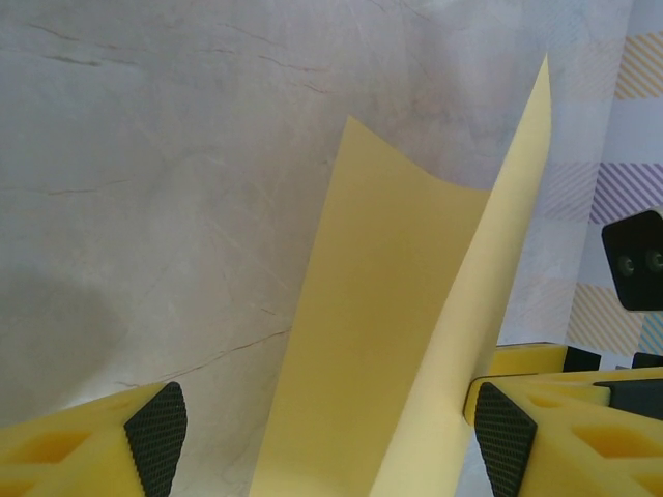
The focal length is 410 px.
Operator: Still short of the yellow sheet located at (397, 228) after the jaws advance 4cm straight ahead?
Robot: Yes
Operator: In the gripper's frame, what is the left/right and up/down move toward the yellow sheet located at (397, 228), in centimeters?
Robot: I'd say 3.0cm to the right and 0.4cm up.
